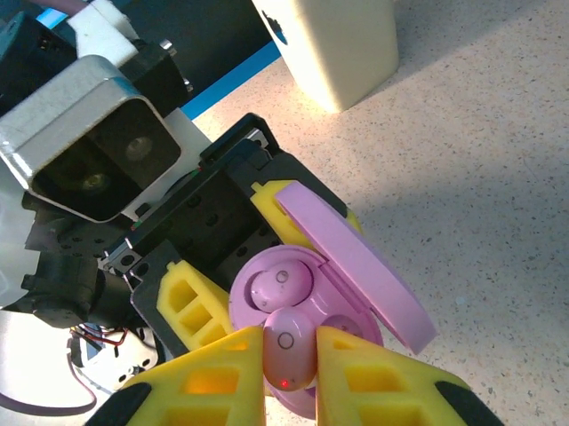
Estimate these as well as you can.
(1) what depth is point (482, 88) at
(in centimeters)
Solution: 39.6 cm
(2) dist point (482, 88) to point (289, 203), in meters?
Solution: 0.403 m
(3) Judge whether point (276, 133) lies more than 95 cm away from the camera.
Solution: No
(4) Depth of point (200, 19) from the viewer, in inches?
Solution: 21.5 in
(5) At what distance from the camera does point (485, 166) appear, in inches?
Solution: 14.0 in
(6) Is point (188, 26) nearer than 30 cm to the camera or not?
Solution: No
